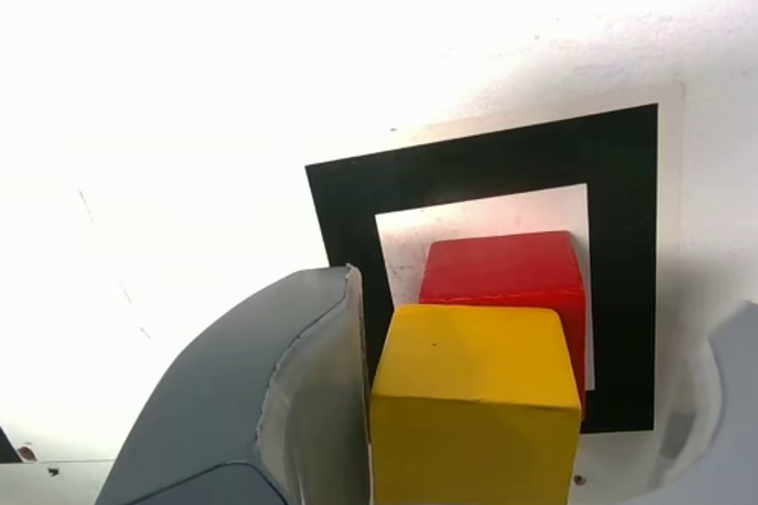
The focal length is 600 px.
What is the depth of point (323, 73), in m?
0.165
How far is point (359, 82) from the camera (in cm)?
16.5
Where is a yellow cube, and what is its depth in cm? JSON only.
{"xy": [472, 403], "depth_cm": 11.8}
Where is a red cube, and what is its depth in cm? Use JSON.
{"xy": [504, 269], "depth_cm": 15.6}
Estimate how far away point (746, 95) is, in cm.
14.7
